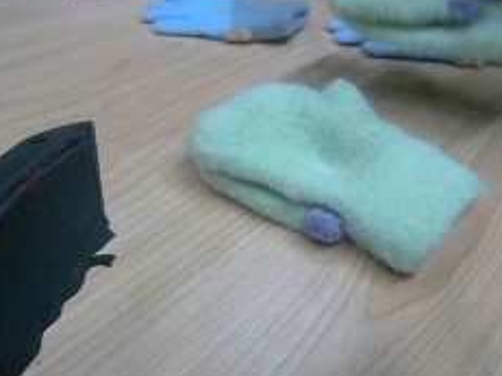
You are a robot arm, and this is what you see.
From the look of it, the glove at [216, 14] is 36 cm from the camera.
End to end, the green mitten at [296, 148] spans about 11 cm.
The green mitten at [296, 148] lies at roughly 19 cm from the camera.
